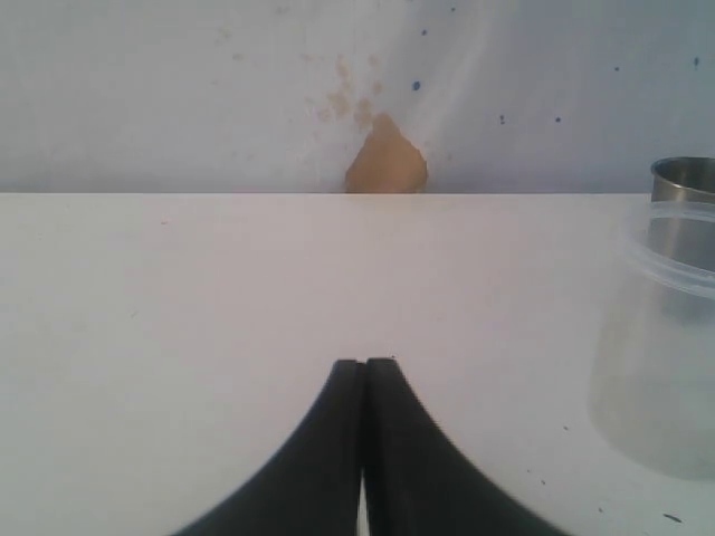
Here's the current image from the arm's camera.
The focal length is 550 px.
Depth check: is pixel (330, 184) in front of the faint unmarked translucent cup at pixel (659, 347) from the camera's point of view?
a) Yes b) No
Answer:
b) No
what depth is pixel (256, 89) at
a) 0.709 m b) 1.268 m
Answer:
a) 0.709 m
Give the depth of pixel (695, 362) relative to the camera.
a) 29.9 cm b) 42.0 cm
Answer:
a) 29.9 cm
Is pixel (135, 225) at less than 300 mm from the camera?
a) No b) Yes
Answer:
a) No
